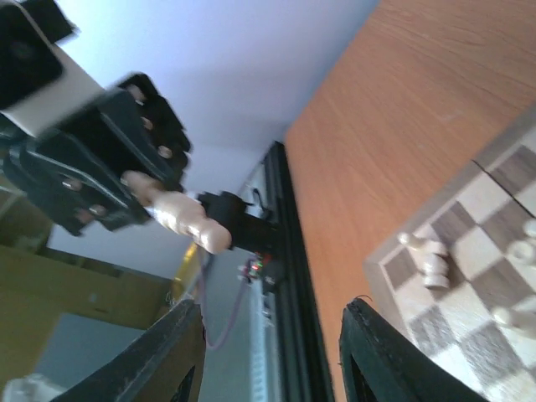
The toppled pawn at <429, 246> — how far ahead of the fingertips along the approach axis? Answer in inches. 6.0
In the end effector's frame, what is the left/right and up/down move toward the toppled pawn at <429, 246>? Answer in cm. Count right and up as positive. (12.5, -7.5)
